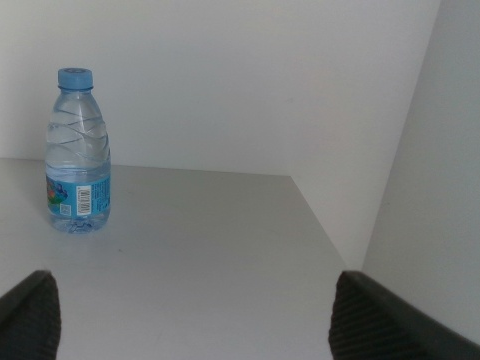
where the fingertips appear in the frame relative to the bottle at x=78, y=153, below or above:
below
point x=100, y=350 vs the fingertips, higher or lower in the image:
lower
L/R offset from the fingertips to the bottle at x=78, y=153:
10.6 centimeters left
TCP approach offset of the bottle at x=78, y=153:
34.0 centimeters
